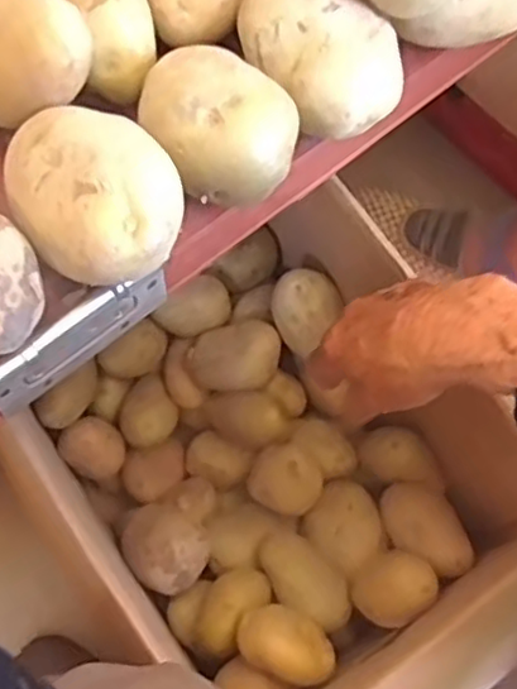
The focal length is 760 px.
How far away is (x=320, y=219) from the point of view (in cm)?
58.6

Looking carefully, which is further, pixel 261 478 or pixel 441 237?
pixel 441 237

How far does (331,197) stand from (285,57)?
0.711 ft

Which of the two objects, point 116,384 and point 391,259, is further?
point 116,384

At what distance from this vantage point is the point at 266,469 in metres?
0.58

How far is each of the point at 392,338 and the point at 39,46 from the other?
8.26 inches

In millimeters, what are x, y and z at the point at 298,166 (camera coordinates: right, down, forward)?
(20, -89, 398)

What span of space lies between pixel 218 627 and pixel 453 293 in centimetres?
29.2

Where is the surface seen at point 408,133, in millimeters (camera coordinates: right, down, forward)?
(166, -233, 889)

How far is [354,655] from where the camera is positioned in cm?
55.3

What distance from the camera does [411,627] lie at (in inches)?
20.19

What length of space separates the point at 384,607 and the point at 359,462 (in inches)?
5.39

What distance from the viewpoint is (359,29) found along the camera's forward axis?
1.111 feet

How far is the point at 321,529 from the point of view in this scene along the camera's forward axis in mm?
580

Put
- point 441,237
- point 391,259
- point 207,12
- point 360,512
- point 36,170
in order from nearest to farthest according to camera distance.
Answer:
point 36,170, point 207,12, point 391,259, point 360,512, point 441,237

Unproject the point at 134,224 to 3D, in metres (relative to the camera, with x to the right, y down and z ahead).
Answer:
(-0.048, -0.046, 0.295)

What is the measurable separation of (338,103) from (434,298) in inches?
4.25

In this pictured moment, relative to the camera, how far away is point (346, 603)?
1.800ft

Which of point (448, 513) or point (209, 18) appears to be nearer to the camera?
point (209, 18)

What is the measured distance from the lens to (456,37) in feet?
1.25

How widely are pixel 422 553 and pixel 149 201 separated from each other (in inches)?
14.33

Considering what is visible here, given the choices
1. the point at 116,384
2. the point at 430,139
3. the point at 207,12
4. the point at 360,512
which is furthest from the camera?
the point at 430,139

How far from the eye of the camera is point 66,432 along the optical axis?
0.61 meters
